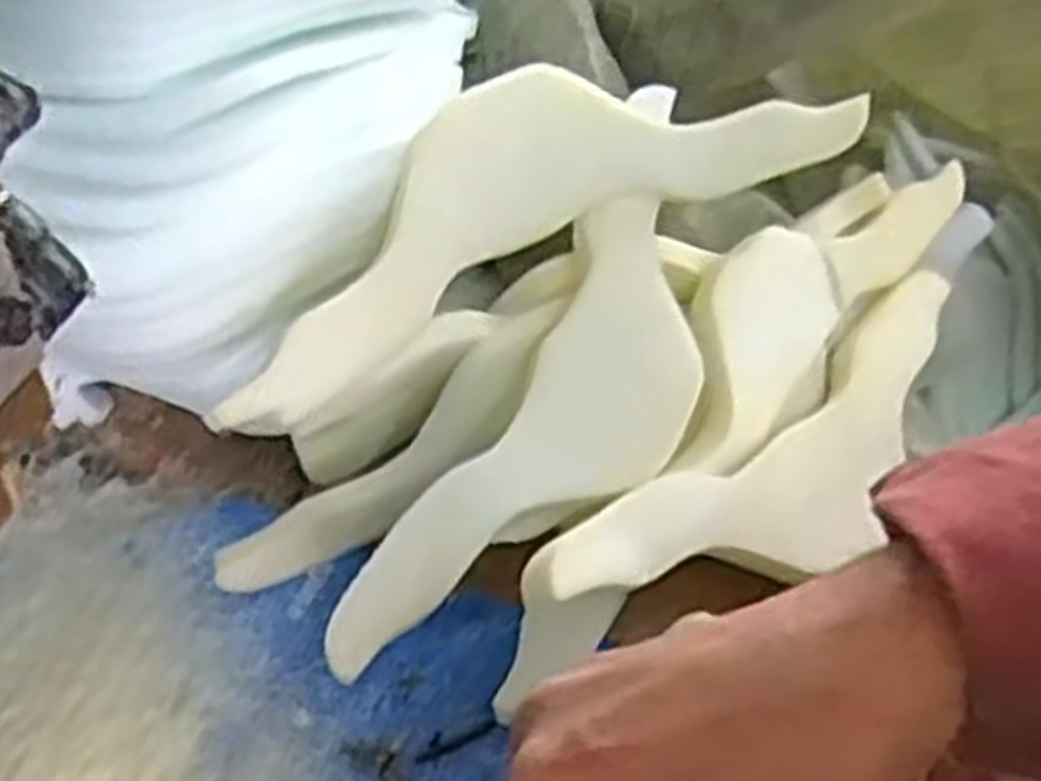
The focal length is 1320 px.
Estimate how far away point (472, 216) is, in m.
0.453
